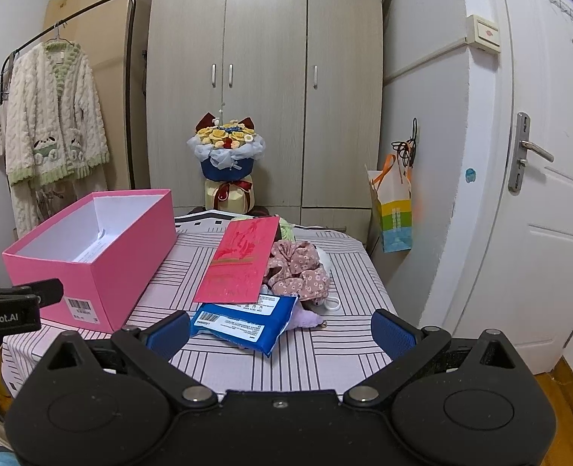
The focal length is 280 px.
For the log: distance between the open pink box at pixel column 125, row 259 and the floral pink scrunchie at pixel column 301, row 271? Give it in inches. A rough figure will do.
10
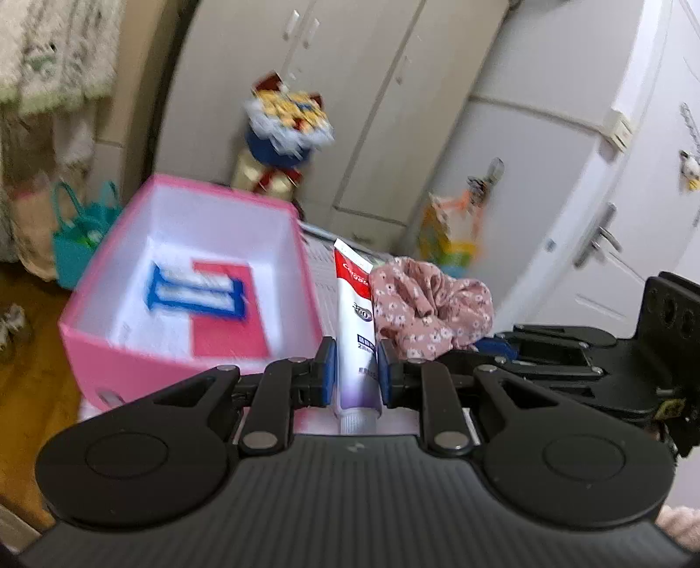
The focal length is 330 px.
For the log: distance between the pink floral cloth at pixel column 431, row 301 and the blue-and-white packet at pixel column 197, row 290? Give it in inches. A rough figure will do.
11
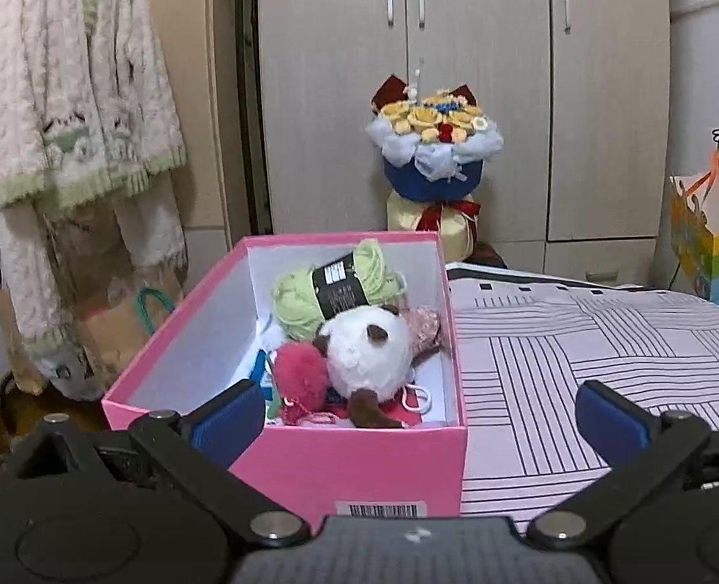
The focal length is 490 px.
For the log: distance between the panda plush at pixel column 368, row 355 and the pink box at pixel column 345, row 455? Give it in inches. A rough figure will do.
5
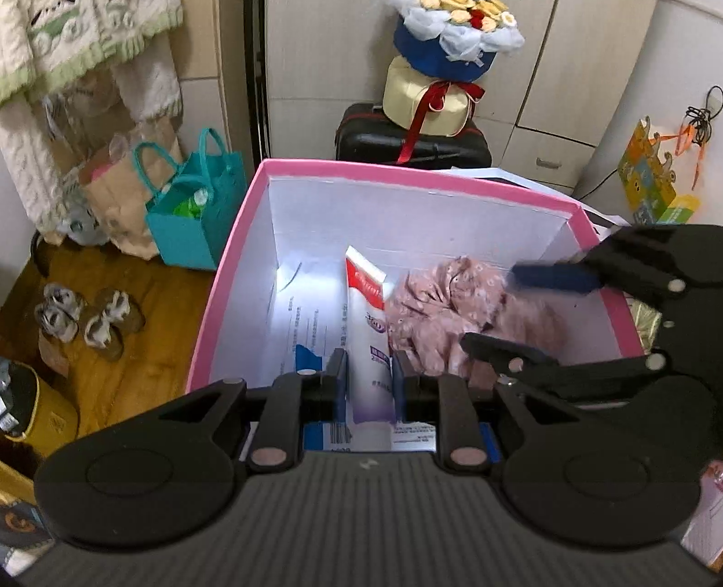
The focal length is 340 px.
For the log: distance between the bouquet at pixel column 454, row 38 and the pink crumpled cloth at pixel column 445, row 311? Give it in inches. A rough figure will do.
19
